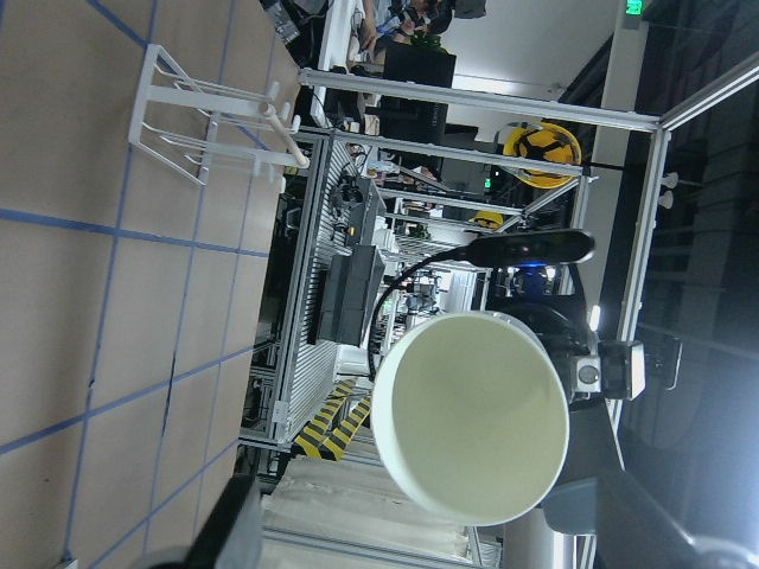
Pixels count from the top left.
**Question:** How far to the left or right of where the gripper is pointing is the white IKEA cup (cm)?
**Answer:** Right 2.8 cm

**Question:** i need the depth for the white IKEA cup
[cm]
**Answer:** 25.8 cm

